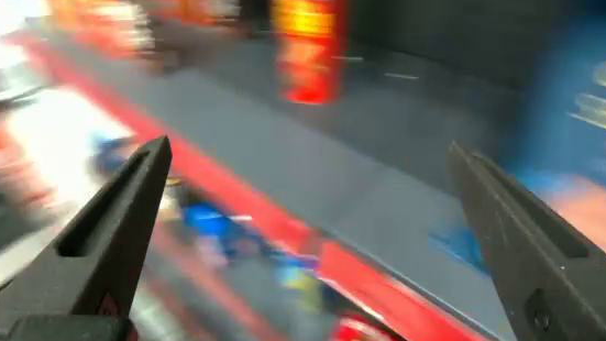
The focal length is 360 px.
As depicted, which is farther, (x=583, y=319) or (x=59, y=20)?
(x=59, y=20)

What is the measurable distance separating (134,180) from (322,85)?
1.407 feet

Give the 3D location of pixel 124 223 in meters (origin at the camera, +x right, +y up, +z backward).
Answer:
(-0.043, -0.013, -0.084)

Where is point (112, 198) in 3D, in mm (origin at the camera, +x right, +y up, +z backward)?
(-49, -7, -89)

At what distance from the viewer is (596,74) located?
0.979ft

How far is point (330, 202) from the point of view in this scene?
0.382 meters

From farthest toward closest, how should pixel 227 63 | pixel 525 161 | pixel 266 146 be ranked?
pixel 227 63
pixel 266 146
pixel 525 161

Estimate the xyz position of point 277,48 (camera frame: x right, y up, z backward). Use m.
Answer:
(-0.045, 0.212, -0.616)

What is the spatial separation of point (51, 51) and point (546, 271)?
86.2cm

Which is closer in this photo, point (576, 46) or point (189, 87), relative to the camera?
point (576, 46)

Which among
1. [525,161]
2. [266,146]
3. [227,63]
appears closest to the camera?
[525,161]

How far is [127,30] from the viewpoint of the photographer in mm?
576

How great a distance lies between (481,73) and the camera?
490 mm

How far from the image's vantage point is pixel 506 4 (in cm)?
42.5

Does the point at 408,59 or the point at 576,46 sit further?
the point at 408,59

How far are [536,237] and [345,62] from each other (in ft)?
1.723

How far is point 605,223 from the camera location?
0.280 m

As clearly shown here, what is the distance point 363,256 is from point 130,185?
28.0 centimetres

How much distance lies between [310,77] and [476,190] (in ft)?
1.345

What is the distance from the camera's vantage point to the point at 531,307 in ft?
0.276

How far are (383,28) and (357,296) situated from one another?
388 millimetres

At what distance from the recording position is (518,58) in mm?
452

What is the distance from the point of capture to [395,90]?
1.710 feet
